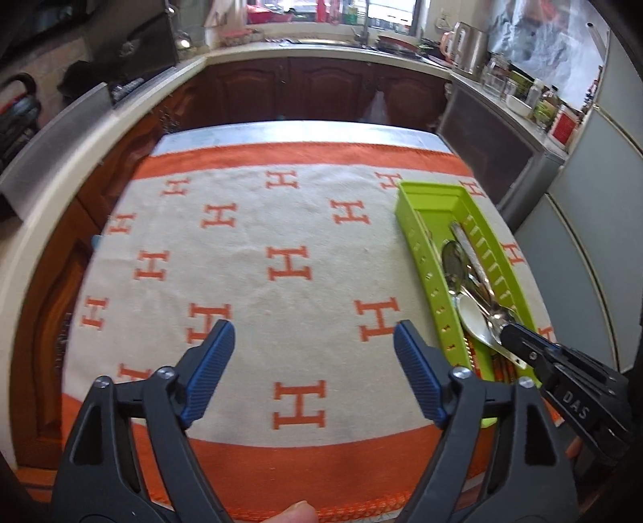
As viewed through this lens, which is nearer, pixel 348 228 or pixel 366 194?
pixel 348 228

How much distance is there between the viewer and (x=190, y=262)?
0.878 ft

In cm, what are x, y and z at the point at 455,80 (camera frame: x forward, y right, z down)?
(75.6, 61.8, -75.7)

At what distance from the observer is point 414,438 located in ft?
0.55

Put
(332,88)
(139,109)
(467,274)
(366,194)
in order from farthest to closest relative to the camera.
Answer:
(332,88), (139,109), (366,194), (467,274)

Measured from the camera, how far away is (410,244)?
11.46 inches

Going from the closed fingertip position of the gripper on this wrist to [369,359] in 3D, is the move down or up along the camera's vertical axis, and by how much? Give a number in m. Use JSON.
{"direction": "down", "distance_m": 0.066}

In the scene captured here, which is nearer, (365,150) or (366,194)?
(366,194)

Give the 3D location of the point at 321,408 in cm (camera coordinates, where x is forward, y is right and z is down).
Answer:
(18.9, 0.6, 13.7)

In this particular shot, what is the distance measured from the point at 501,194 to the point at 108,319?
103.1cm

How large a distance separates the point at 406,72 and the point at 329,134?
747mm

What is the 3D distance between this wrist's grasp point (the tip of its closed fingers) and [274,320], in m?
0.12

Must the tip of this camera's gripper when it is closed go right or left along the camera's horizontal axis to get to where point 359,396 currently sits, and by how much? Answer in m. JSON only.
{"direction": "right", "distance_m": 0.041}

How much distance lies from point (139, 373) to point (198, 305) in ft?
0.34

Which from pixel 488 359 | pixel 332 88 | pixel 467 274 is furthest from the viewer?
pixel 332 88

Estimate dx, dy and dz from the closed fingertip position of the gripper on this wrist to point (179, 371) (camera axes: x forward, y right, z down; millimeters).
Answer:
(-57, -50, 9)

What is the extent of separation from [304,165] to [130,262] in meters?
0.30

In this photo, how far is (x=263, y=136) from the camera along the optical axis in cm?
44.5

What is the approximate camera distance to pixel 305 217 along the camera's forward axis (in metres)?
0.32

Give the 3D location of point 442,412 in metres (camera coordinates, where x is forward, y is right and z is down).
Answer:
(0.060, 0.041, 0.051)

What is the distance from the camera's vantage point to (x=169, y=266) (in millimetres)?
263

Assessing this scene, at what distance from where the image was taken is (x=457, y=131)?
853 millimetres

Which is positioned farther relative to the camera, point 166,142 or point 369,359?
point 166,142

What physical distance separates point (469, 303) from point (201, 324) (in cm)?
29.1

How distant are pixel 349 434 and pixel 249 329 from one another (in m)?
0.14

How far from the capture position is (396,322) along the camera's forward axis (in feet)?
0.79

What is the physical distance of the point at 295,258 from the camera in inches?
11.02
